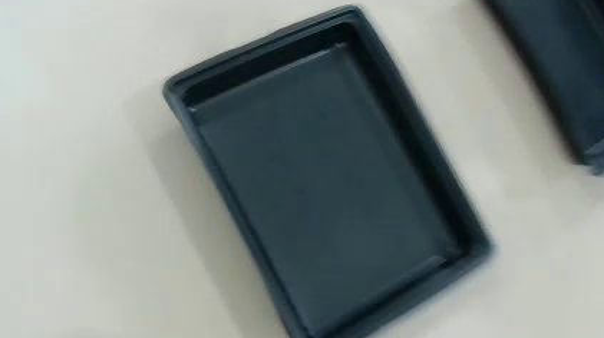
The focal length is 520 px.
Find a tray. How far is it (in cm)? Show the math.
Pixel: (306, 126)
Edges: (259, 40), (402, 313)
Size in pixels = sqrt((402 - 259)^2 + (313 - 40)^2) = 308 px
Actual size ≈ 18.6 cm
Depth = focal length * actual size / size in pixels = 520 * 18.6 / 308 = 31.4 cm
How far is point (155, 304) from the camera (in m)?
0.300
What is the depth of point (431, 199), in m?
0.341
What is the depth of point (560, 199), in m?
0.366
